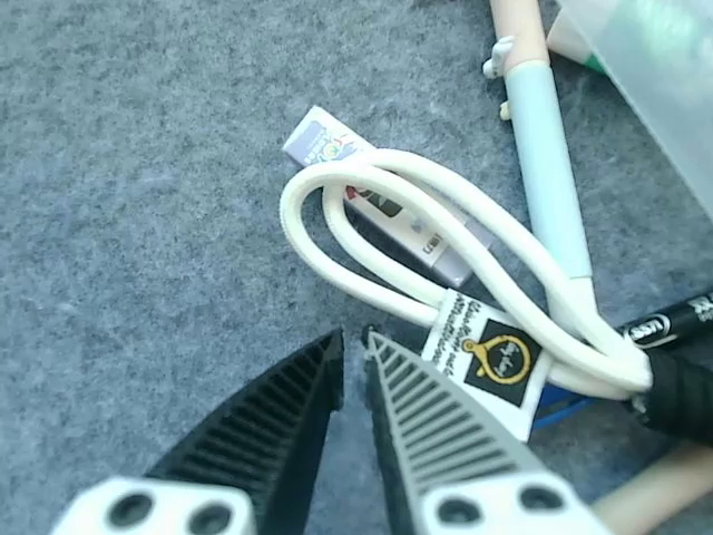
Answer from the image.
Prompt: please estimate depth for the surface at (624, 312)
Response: The camera is 13.0cm from the surface at (624, 312).

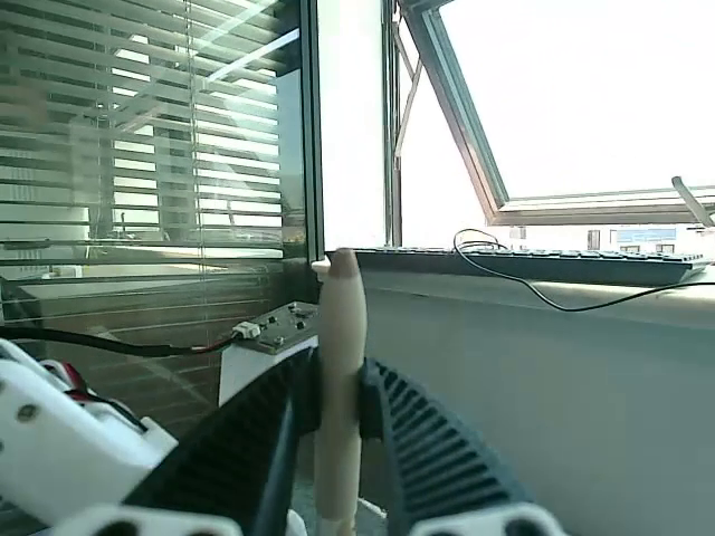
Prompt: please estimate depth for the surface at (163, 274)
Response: The camera is 70.3cm from the surface at (163, 274).

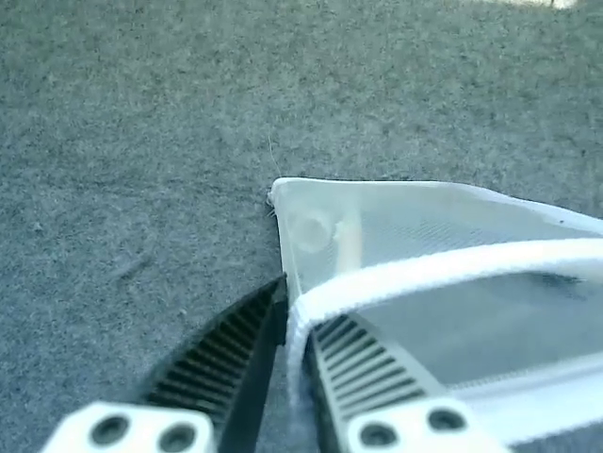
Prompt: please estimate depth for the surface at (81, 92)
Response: The camera is 31.9cm from the surface at (81, 92).

